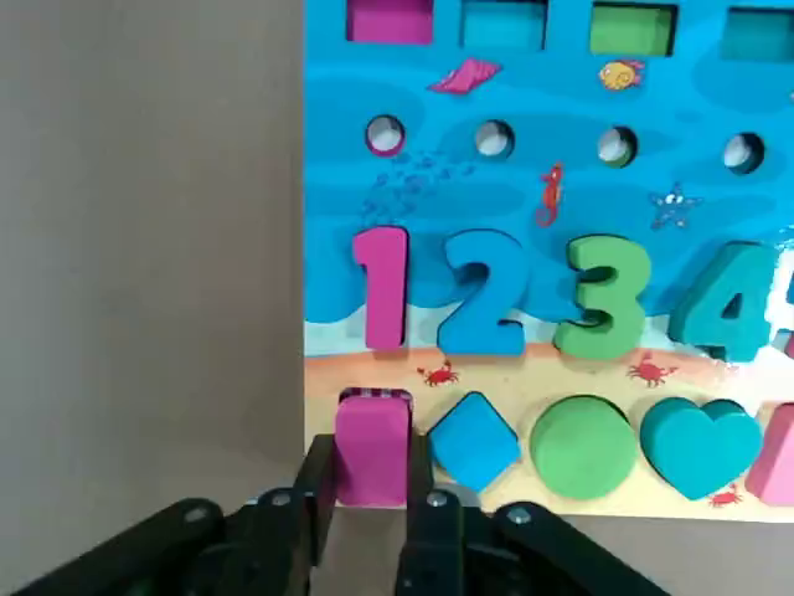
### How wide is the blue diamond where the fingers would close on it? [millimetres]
26 millimeters.

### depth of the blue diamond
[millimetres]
155 millimeters.

